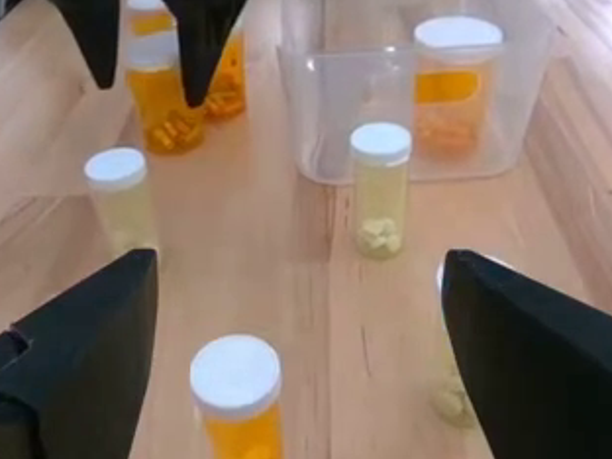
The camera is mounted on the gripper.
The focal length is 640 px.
[request] In the real world, how wide is the white cap located at (238, 377) (inches)? Just the number.
[reply] 1.0
